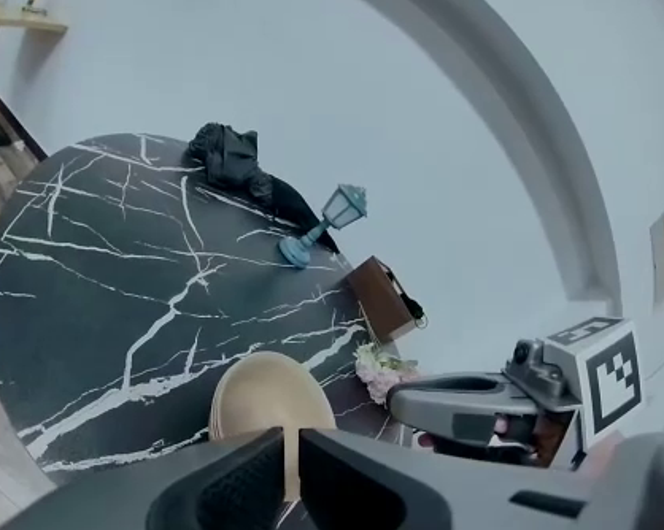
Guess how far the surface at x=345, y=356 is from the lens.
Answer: 39.7 centimeters
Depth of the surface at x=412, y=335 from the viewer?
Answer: 81.7 centimeters
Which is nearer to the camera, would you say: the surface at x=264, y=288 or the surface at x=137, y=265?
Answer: the surface at x=137, y=265
